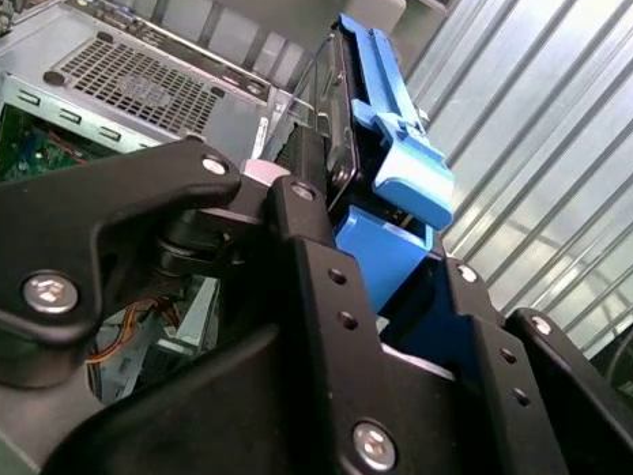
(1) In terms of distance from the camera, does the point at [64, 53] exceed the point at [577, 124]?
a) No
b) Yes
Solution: a
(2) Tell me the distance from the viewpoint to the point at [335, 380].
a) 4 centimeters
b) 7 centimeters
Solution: b
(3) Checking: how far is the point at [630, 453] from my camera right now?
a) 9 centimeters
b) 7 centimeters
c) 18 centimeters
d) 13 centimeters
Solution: a
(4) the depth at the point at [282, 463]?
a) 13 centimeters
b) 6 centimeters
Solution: b
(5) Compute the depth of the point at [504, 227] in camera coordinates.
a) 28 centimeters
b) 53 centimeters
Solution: b
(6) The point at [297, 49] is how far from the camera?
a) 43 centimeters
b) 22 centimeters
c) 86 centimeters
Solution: a
